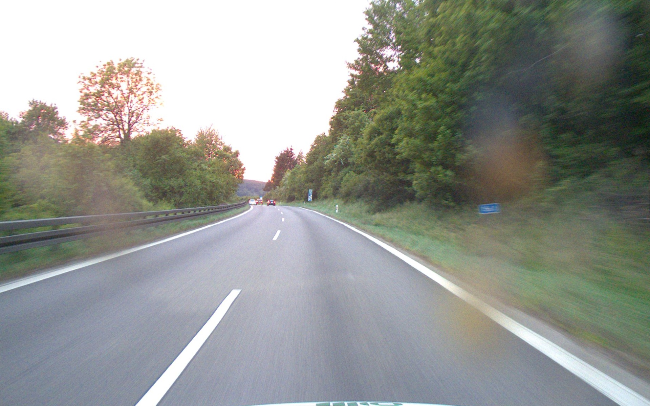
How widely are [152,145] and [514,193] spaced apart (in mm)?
41867

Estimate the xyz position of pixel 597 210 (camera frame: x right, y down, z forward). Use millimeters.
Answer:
(6710, 267, 13753)

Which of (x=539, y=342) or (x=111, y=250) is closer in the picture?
(x=539, y=342)

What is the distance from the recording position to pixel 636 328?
5.92 meters

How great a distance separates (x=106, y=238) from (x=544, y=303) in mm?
13189

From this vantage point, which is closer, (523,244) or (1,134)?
(523,244)

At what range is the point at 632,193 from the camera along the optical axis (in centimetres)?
1288

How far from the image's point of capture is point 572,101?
62.7 feet

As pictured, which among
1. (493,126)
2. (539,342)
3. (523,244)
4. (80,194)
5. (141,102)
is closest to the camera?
(539,342)

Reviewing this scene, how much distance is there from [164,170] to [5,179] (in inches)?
1543

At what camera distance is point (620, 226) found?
35.9ft

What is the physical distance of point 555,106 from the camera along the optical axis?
2006cm

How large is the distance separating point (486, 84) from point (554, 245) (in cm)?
1303

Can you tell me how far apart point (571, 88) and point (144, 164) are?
47.6 meters

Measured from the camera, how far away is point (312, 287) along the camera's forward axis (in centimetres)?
955

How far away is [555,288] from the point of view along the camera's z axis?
7969 millimetres

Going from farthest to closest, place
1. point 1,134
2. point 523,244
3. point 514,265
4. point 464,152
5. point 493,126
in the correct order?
point 493,126 > point 464,152 > point 1,134 > point 523,244 > point 514,265

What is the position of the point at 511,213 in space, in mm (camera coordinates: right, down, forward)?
(6360, 479, 19178)

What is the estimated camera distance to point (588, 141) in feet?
58.8

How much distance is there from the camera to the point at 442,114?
81.6 ft

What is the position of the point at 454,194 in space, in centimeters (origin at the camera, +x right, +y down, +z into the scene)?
(644, -27, 2827)

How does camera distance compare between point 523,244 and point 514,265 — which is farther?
point 523,244

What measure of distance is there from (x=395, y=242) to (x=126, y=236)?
364 inches
